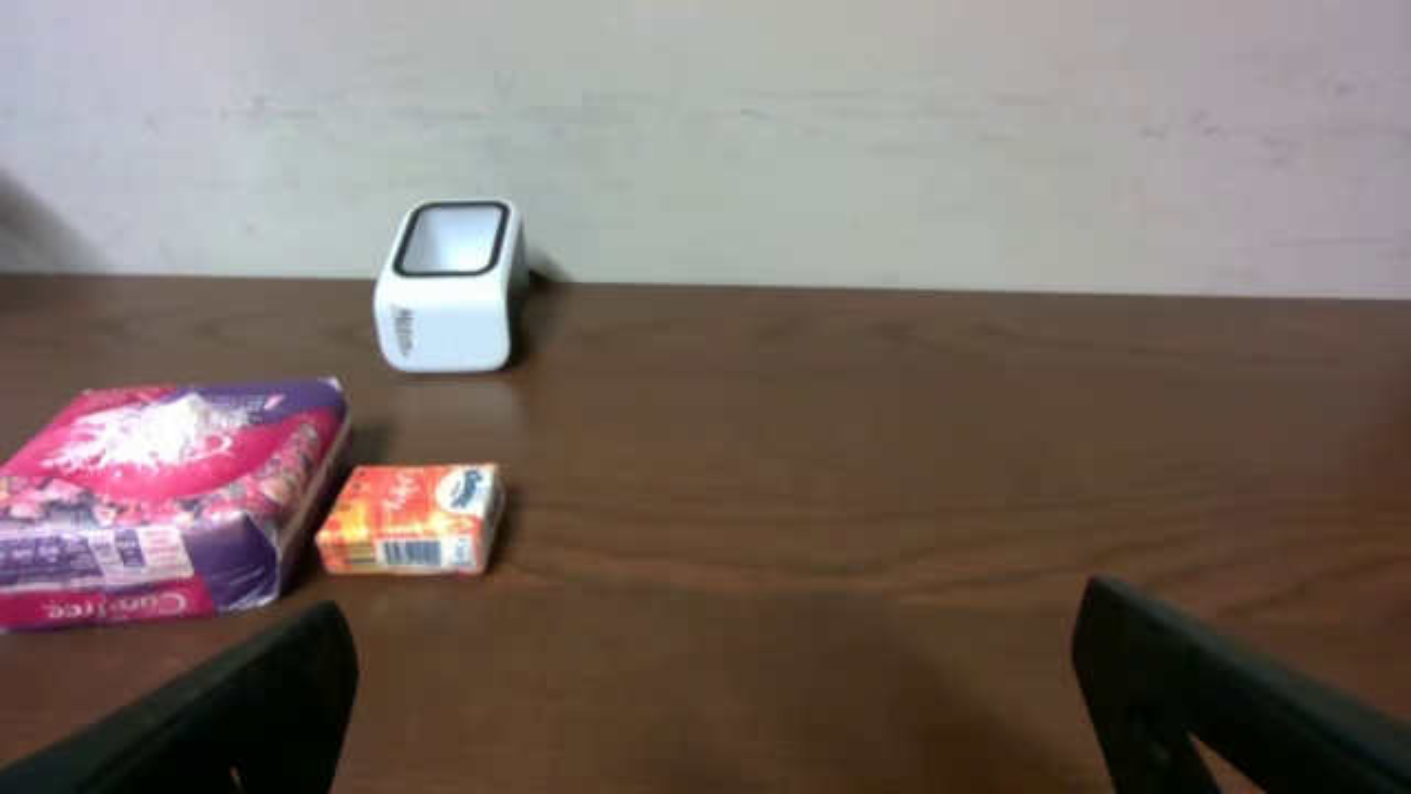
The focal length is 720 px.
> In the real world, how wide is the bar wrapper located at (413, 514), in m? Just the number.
0.050
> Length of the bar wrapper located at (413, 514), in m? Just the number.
0.073
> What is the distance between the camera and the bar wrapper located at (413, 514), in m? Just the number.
0.315
